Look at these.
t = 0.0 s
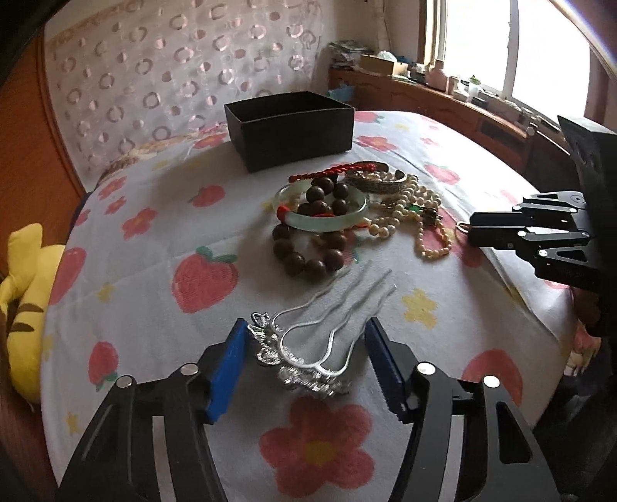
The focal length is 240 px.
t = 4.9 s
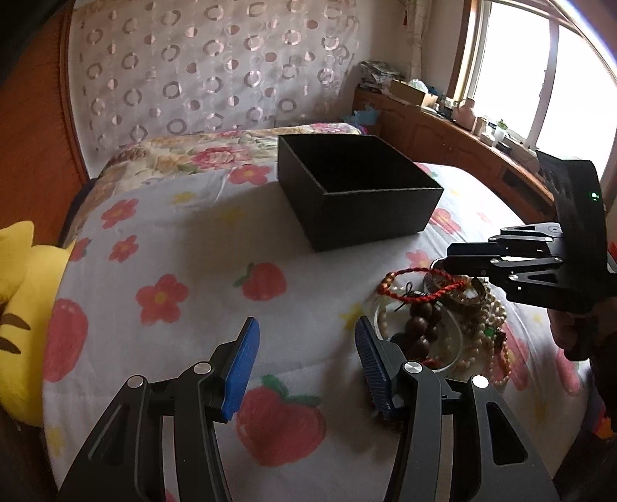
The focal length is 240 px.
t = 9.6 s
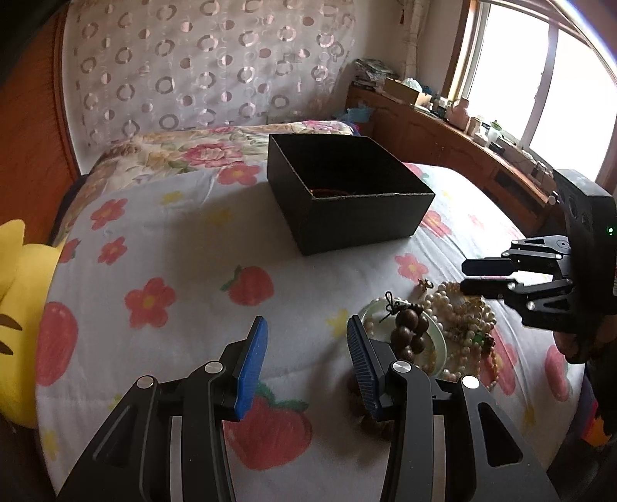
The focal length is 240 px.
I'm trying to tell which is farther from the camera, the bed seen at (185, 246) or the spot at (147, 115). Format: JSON {"result": "spot at (147, 115)"}
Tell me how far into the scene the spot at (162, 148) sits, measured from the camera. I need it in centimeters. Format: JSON {"result_cm": 83.8}
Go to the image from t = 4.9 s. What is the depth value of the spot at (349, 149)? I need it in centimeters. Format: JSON {"result_cm": 26.3}
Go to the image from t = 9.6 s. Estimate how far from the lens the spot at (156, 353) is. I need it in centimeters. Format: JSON {"result_cm": 12.2}
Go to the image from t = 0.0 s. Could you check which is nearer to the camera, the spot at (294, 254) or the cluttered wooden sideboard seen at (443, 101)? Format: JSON {"result": "spot at (294, 254)"}
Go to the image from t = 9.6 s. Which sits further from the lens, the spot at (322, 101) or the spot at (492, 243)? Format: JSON {"result": "spot at (322, 101)"}
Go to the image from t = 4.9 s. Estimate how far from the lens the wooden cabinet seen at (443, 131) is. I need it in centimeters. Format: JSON {"result_cm": 118.6}
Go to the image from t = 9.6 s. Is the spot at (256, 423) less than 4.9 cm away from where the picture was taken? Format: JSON {"result": false}
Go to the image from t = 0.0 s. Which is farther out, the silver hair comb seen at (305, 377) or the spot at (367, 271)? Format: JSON {"result": "spot at (367, 271)"}
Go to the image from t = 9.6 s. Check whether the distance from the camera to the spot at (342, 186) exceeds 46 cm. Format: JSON {"result": false}
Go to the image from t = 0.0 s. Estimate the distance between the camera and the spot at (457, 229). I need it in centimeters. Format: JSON {"result_cm": 17.7}
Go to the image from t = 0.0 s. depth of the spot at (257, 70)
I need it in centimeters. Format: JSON {"result_cm": 146.7}
